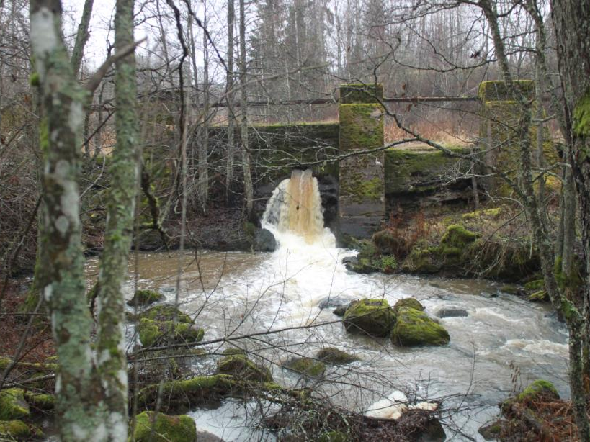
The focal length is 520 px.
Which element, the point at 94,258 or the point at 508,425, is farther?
the point at 94,258

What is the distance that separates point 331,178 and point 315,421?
11.6 metres

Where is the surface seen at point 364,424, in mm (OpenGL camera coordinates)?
(637, -1876, -4761)

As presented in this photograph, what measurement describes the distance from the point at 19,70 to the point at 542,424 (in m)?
7.45

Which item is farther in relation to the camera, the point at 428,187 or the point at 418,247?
the point at 428,187

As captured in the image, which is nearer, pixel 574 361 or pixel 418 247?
pixel 574 361

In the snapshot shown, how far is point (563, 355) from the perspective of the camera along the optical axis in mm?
7258

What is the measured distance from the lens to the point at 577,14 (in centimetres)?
309

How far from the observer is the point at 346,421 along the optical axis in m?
4.49

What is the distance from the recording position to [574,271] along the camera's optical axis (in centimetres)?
680

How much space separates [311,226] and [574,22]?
12.0m

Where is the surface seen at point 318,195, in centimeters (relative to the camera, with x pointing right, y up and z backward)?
(69, 76, -1536)

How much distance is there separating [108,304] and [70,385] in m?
0.22

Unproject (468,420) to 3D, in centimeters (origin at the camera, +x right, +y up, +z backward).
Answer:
(178, -205, -531)

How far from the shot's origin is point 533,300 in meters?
9.80

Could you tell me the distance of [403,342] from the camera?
298 inches

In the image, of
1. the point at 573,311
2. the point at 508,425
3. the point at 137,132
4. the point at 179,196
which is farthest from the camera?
the point at 508,425

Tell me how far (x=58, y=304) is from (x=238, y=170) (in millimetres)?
15672

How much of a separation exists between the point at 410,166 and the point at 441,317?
7.25 metres

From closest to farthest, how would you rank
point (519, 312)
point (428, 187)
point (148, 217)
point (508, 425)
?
point (148, 217) → point (508, 425) → point (519, 312) → point (428, 187)

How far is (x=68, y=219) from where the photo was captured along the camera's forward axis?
1226mm

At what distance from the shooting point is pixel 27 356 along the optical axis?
5.37 m

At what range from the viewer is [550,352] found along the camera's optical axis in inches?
290
